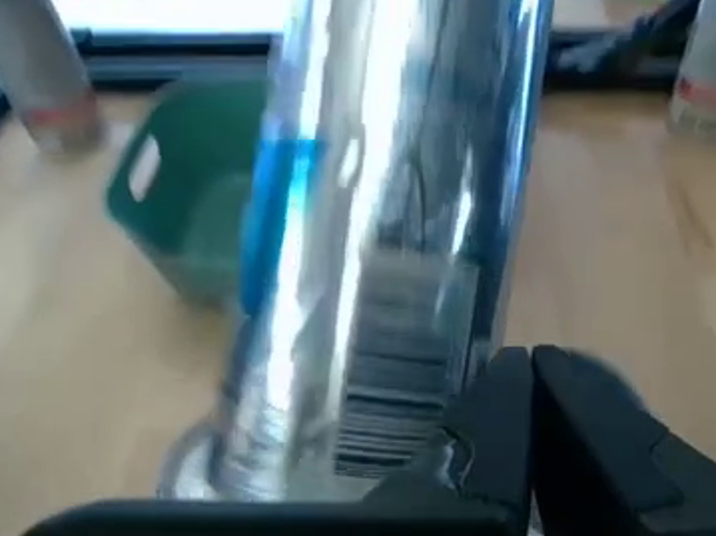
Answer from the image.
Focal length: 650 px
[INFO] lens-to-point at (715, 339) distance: 360mm.
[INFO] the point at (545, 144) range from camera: 490mm.
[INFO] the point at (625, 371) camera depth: 353mm.
